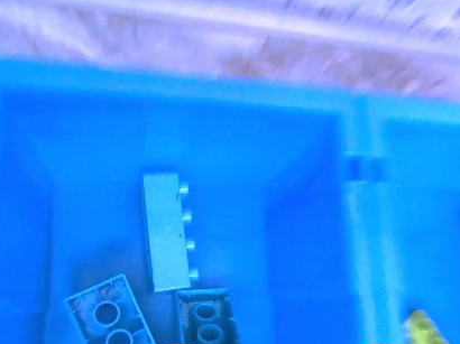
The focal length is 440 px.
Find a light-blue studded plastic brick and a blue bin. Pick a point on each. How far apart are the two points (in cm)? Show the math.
Light-blue studded plastic brick: at (108, 317), depth ≈ 22.5 cm
Blue bin: at (350, 211), depth ≈ 18.1 cm
Gap in the image plane ≈ 12.9 cm
Depth gap = 22.5 - 18.1 = 4.4 cm
Straight-line distance = sqrt(gap in the image plane^2 + depth gap^2) = sqrt(12.9^2 + 4.4^2) = 13.6 cm
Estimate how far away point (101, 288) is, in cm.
22.7
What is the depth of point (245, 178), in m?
0.27
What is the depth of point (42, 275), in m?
0.22
